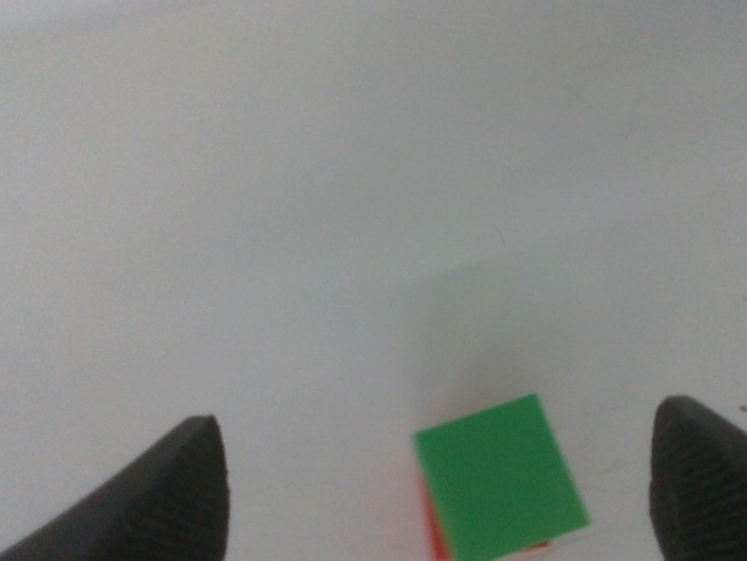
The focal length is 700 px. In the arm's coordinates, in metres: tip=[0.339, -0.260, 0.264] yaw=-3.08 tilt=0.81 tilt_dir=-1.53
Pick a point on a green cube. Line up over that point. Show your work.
Green cube: pixel (501, 477)
Where the gripper would land: (446, 526)
Error right in the picture ≈ 0.019 m
Error up in the picture ≈ 0.015 m
Picture right, in the arm's axes = (cos(yaw), sin(yaw)) = (cos(-3.08), sin(-3.08)) = (-0.998, -0.062)
Picture up, in the arm's axes = (-sin(yaw), cos(yaw)) = (0.062, -0.998)
Move = error right × picture right + error up × picture up = 0.019 × (-0.998, -0.062) + 0.015 × (0.062, -0.998) = (-0.018, -0.016) m
Goal = tip + move = (0.339, -0.260) + (-0.018, -0.016) = (0.321, -0.276) m
Distance to move = √((-0.018)² + (-0.016)²) = 0.024 m
Lined up before moving (within 0.02 m)? 0.024 ≥ 0.02, so no
